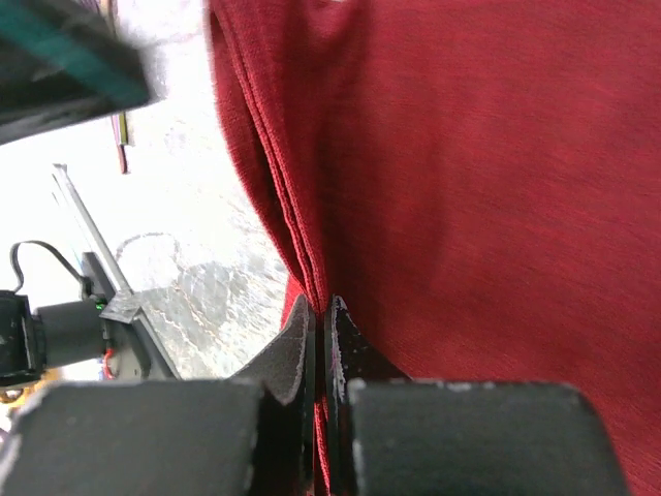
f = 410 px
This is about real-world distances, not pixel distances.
Straight-line distance, pixel 315,143 to pixel 480,362: 101 millimeters.
Straight-line distance, pixel 629,146 to pixel 291,112: 104 millimeters.
Straight-line distance, pixel 176,192 to pixel 630,330: 280 millimeters.
From where the picture was taken, pixel 291,112 is about 148 millimeters away.
Measured from the camera, pixel 480,362 sits behind pixel 629,146 by 32 millimeters.
From where the picture was taken, pixel 85,127 is about 462 millimeters away.
Of pixel 315,143 and pixel 176,192, the camera is farther from pixel 176,192.
The distance from the camera to pixel 630,330 is 103 millimeters.
